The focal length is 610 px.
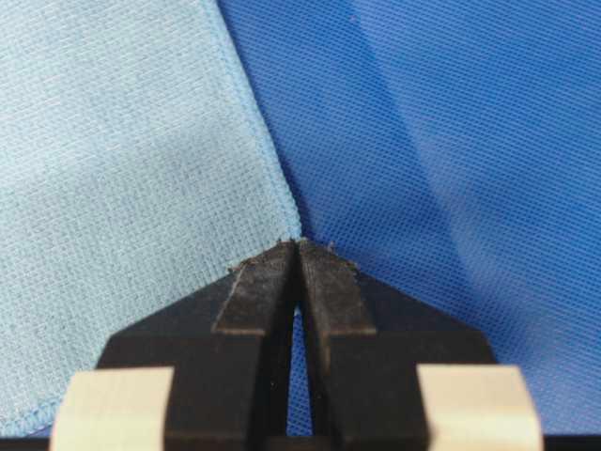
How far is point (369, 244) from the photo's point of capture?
0.161 m

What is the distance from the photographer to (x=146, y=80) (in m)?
0.162

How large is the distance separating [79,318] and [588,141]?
14.2cm

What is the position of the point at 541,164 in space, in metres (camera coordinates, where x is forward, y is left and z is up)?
(0.164, -0.066, 0.019)

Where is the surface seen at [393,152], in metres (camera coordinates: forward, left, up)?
(0.163, -0.026, 0.022)

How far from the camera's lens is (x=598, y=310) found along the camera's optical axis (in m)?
0.158

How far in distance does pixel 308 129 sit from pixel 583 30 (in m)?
0.082

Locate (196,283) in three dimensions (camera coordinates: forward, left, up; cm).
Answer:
(16.6, 2.7, -1.3)

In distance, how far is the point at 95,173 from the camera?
6.22 inches

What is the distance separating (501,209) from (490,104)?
29 millimetres

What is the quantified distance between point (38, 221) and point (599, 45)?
0.519 feet

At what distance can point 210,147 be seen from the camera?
0.159m

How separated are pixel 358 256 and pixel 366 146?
0.029 m

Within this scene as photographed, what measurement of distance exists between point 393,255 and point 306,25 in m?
0.067

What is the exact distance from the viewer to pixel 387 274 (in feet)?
0.539

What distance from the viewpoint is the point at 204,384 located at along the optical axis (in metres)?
0.072

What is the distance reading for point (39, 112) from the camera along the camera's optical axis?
160mm

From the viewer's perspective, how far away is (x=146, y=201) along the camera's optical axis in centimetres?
15.7
